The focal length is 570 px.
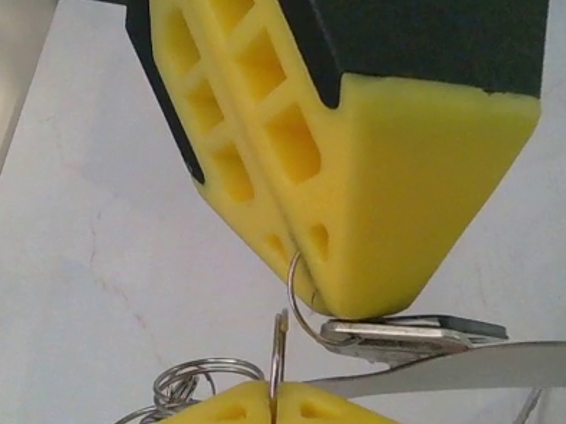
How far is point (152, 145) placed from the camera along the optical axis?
0.501 metres

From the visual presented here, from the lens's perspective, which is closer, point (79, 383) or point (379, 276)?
point (379, 276)

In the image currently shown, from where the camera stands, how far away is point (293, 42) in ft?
0.230

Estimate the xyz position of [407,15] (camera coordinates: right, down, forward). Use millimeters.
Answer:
(16, -25, 72)

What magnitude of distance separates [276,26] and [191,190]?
376mm

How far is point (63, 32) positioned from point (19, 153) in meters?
0.187

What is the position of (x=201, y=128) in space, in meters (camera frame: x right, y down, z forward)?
(-0.014, -0.015, 0.098)

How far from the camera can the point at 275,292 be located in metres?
0.352

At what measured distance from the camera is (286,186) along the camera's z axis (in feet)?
0.268

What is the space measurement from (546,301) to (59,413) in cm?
35.3

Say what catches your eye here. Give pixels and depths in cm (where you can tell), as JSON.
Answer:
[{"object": "keys", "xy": [411, 335], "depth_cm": 8.8}, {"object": "small ring", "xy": [290, 286]}, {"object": "keyring", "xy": [277, 361]}]

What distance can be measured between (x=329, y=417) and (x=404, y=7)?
56 mm

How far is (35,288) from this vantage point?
51.9 centimetres

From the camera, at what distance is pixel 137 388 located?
0.389 metres

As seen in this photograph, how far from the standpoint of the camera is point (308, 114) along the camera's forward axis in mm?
73

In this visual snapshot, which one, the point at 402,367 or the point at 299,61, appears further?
the point at 402,367

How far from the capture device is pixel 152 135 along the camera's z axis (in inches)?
19.98

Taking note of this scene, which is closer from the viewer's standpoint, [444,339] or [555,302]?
[444,339]
